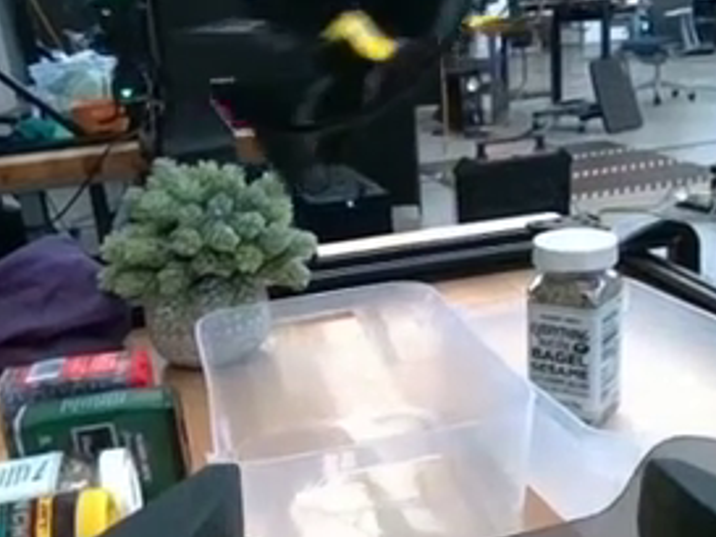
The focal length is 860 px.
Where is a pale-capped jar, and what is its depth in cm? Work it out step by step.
Pixel: (573, 320)
Edge pixels: (528, 327), (620, 327)
Size in the image = 620 − 528 = 92 px
Physical size ≈ 5.0 cm
Depth = focal length × physical size / size in the image = 860 × 5.0 / 92 = 46.7 cm
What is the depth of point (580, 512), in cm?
40.5
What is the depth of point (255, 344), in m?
0.602
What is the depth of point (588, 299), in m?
0.457
